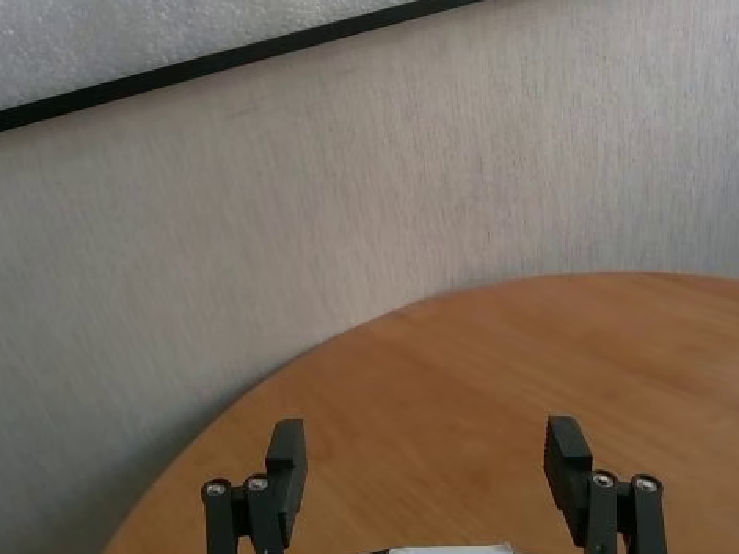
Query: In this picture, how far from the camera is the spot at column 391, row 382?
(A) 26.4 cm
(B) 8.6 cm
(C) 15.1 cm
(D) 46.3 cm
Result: (D) 46.3 cm
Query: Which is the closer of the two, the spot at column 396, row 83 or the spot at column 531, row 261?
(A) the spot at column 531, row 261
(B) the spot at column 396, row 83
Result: (B) the spot at column 396, row 83
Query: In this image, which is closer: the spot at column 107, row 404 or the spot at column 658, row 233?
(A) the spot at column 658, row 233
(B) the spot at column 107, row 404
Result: (B) the spot at column 107, row 404
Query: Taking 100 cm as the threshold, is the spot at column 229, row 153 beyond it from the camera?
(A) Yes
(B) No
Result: (B) No
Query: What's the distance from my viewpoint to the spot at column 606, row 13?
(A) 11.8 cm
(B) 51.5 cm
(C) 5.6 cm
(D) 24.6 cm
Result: (B) 51.5 cm
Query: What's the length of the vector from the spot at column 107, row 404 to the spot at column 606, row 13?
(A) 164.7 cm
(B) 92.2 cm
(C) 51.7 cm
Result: (C) 51.7 cm
